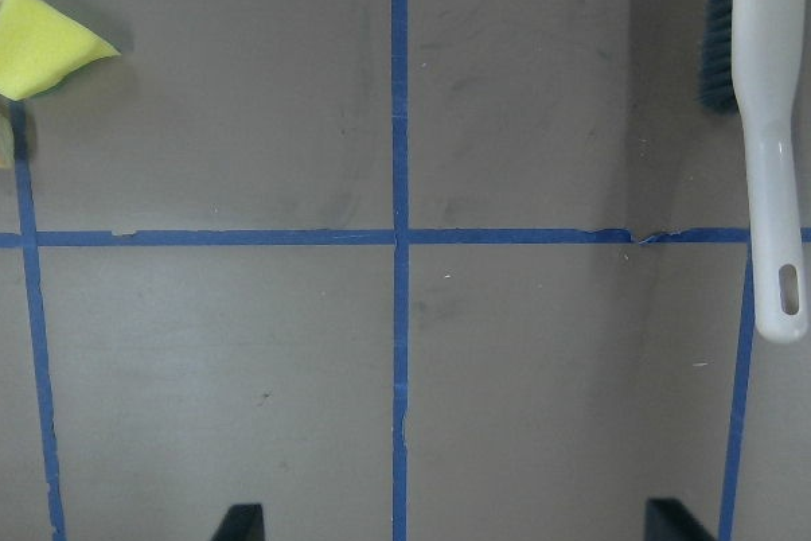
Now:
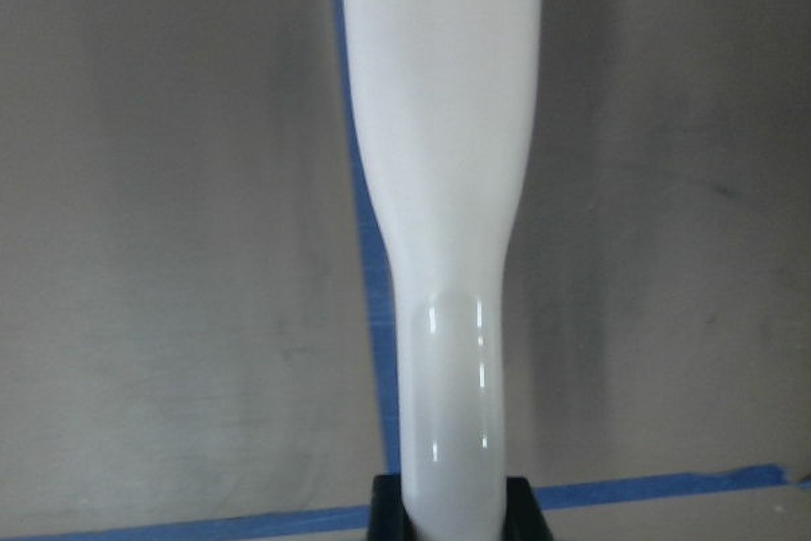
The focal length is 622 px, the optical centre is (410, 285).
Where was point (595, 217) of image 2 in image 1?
[523, 64]
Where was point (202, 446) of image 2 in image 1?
[288, 183]
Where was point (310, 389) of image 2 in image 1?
[353, 154]
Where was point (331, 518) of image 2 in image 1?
[359, 236]
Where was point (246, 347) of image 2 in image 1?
[320, 125]
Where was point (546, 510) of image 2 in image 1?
[486, 244]
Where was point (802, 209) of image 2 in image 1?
[644, 70]
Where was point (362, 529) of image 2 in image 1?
[376, 245]
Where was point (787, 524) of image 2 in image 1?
[632, 268]
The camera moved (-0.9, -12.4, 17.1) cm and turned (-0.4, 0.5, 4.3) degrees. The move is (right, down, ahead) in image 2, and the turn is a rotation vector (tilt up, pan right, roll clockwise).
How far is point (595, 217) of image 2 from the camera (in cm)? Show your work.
In image 1: (523, 64)
Lens distortion: small
Without the rotation = (523, 64) rotated by (0.4, -0.5, -4.3) degrees = (501, 52)
Shift in y = 52 - 217 = -165 px
Pixels from centre = 52 - 285 = -233 px
Depth = (focal length × move down - pixels from centre × move ahead) / shift = (622 × (-12.4) - (-233) × 17.1) / (-165) = (-7712.8 - (-3984.3)) / (-165) = -3728.5 / (-165) = 22.6 cm
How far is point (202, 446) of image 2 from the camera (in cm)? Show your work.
In image 1: (288, 183)
Lens distortion: small
Without the rotation = (288, 183) rotated by (0.4, -0.5, -4.3) degrees = (275, 188)
Shift in y = 188 - 446 = -258 px
Pixels from centre = 188 - 285 = -97 px
Depth = (focal length × move down - pixels from centre × move ahead) / shift = (622 × (-12.4) - (-97) × 17.1) / (-258) = (-7712.8 - (-1658.7)) / (-258) = -6054.1 / (-258) = 23.5 cm
